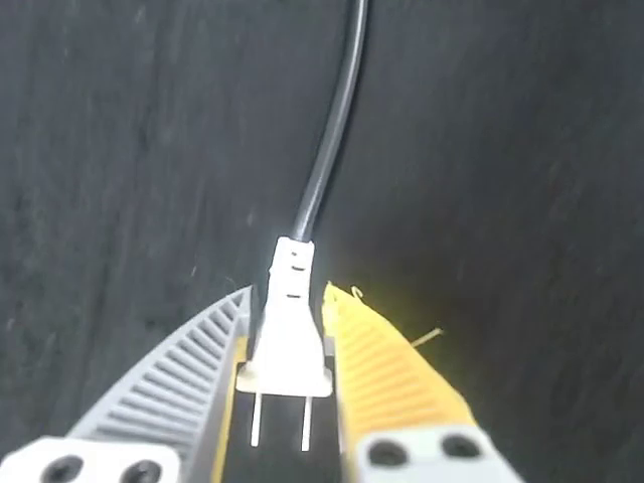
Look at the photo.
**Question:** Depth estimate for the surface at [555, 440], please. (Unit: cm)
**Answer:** I'd say 14.5 cm.

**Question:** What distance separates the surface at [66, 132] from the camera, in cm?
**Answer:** Its depth is about 11.6 cm.

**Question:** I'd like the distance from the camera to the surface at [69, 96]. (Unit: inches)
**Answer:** Looks like 4.5 in.

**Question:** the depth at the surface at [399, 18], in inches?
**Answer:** The surface at [399, 18] sits about 4.5 in away.

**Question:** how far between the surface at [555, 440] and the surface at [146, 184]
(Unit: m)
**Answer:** My estimate is 0.146 m.

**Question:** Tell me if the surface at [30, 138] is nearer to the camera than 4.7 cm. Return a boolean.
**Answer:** false

